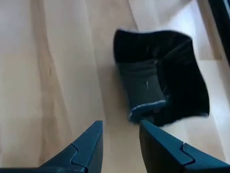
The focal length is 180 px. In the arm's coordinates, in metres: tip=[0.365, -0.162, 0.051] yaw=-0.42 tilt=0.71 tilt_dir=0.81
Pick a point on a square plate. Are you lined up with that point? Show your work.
Square plate: pixel (162, 75)
Spot straight below the gripper: (102, 138)
Offset right in the image ≈ 0.065 m
Offset up in the image ≈ 0.067 m
Image right, in the arm's axes = (cos(yaw), sin(yaw)) = (cos(-0.42), sin(-0.42)) = (0.913, -0.408)
Image up, in the arm's axes = (-sin(yaw), cos(yaw)) = (0.408, 0.913)
Move = offset right × image right + offset up × image up = 0.065 × (0.913, -0.408) + 0.067 × (0.408, 0.913) = (0.087, 0.035) m
Target = tip + move = (0.365, -0.162) + (0.087, 0.035) = (0.452, -0.127) m
Length of the move = √(0.087² + 0.035²) = 0.094 m
Lined up (within 0.02 m)? 0.094 ≥ 0.02, so no
